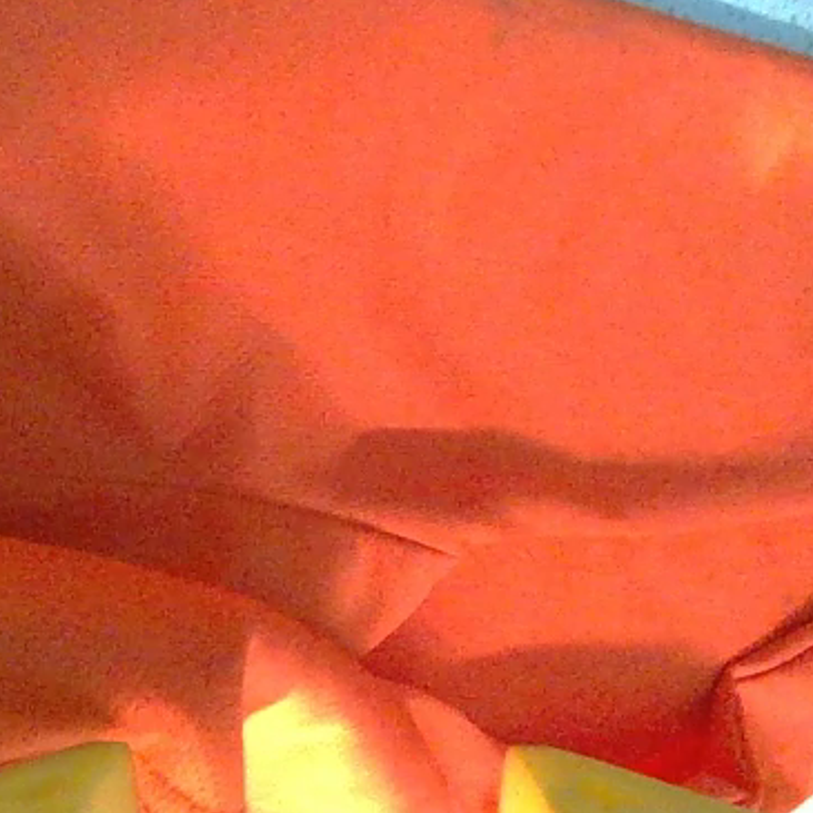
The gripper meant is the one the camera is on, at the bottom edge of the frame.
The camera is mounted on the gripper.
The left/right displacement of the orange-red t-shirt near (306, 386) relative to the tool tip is 3 mm left.
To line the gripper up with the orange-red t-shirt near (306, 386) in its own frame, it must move 5 mm up.
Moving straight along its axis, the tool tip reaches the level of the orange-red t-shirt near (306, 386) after 105 mm.
